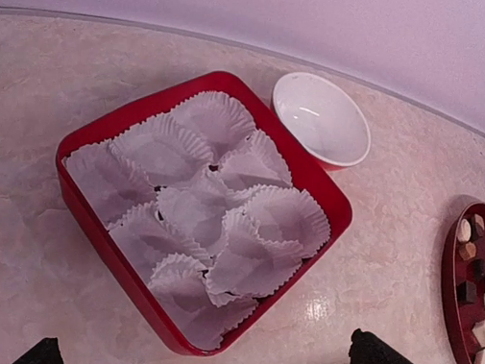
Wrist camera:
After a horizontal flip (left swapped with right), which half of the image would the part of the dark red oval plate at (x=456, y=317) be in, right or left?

left

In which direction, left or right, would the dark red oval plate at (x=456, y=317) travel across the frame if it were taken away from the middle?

right

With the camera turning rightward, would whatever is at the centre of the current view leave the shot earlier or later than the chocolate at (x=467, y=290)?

earlier

